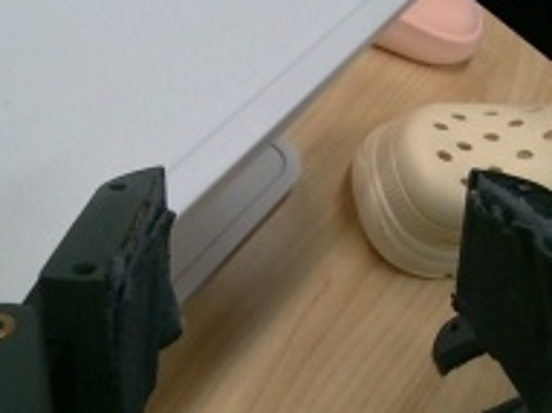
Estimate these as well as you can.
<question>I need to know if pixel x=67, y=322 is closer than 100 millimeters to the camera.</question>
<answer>yes</answer>
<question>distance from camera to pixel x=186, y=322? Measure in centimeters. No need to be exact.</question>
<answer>It's 31 centimeters away.</answer>
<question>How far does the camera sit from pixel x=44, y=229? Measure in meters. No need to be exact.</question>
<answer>It's 0.13 meters away.</answer>
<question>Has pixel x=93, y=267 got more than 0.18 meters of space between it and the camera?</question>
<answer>no</answer>
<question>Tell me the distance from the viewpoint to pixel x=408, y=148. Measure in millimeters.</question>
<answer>The depth is 342 millimeters.</answer>
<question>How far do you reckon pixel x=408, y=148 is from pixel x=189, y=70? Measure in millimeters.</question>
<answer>About 201 millimeters.</answer>
